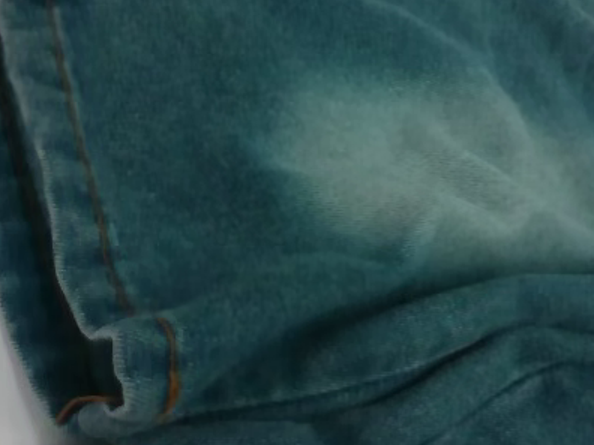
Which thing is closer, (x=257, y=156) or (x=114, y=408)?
(x=114, y=408)

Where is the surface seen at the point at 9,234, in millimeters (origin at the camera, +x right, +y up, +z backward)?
(-72, -3, -228)

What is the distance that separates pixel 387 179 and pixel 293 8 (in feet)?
0.228

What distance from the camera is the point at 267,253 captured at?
254mm

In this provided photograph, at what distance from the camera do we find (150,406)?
19.8 cm

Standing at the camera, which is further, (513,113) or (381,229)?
(513,113)

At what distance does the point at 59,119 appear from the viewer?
0.246 m

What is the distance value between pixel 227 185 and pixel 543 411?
12.0 centimetres

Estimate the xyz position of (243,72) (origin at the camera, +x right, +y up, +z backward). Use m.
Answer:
(-0.017, 0.048, -0.290)

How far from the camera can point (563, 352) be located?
0.293 meters

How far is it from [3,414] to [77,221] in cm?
5.1

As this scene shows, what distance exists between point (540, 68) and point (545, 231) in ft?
0.309

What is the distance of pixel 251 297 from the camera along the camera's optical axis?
0.222 m

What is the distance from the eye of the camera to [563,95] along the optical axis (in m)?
0.377

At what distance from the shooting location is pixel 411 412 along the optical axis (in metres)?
0.251

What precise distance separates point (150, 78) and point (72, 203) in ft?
0.174

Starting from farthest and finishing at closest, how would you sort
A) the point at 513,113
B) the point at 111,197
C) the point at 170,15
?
1. the point at 513,113
2. the point at 170,15
3. the point at 111,197

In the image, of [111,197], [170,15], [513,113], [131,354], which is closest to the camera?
[131,354]

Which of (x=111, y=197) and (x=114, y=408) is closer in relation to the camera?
(x=114, y=408)

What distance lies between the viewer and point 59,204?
0.761 feet

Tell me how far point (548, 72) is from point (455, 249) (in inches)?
5.16

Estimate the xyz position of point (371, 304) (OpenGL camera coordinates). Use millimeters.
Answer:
(21, -23, -252)

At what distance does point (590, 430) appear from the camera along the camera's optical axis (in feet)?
0.945
